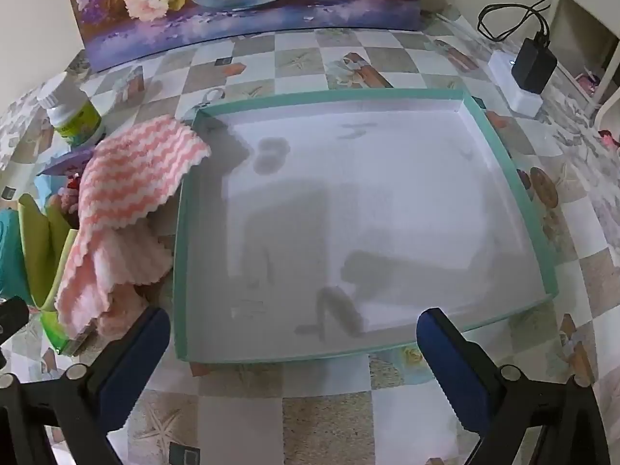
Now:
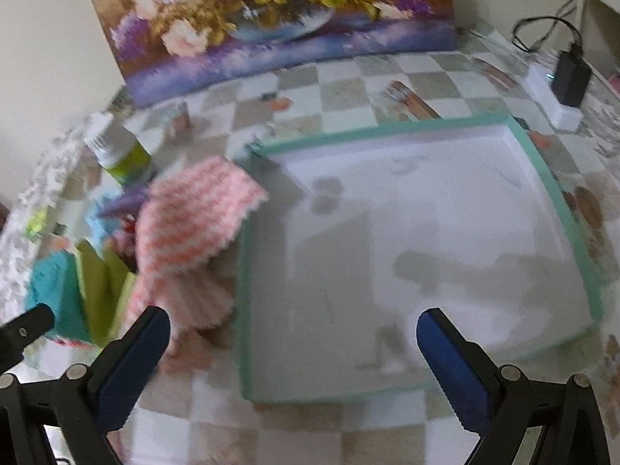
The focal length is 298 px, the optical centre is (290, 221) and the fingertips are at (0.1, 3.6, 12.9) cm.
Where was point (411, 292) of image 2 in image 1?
[355, 254]
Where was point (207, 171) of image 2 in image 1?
[154, 129]
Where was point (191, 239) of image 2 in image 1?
[133, 194]
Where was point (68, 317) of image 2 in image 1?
[9, 276]
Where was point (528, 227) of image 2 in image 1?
[479, 198]
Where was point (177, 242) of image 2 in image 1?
[119, 197]
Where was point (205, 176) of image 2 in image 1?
[151, 134]
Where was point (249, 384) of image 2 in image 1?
[186, 345]
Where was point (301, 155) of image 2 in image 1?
[249, 115]
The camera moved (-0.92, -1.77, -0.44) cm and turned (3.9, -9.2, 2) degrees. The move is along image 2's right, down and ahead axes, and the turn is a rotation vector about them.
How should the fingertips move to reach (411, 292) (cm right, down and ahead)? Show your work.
Match in image 1: (355, 254)
Lens distortion: too large to triangulate
Depth: about 21.2 cm
Right of the camera: about 9.3 cm
Down from the camera: about 5.5 cm
Offset = (right, down, depth) - fingertips = (9.3, 5.5, 21.2) - (0.1, 3.6, 12.9) = (9.2, 1.9, 8.3) cm
Would the fingertips close on that exact spot? no
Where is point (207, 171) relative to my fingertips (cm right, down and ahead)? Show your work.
Match in image 1: (154, 129)
Lens distortion: too large to triangulate
Depth: about 29.0 cm
Right of the camera: about -8.4 cm
Down from the camera: about -5.0 cm
Offset = (right, down, depth) - fingertips = (-8.4, -5.0, 29.0) - (0.1, 3.6, 12.9) = (-8.5, -8.6, 16.1) cm
Would the fingertips close on that exact spot? no
